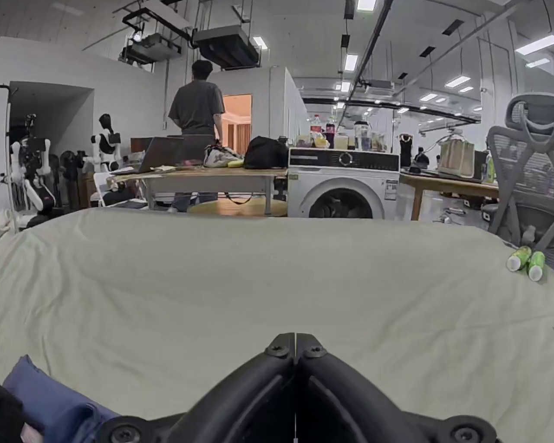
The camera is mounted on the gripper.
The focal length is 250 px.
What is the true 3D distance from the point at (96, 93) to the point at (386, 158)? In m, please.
5.217

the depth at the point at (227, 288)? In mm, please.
431

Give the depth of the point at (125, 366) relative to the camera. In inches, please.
9.2

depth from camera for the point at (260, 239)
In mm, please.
700

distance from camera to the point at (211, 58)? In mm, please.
4773

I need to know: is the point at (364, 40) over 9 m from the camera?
Nope

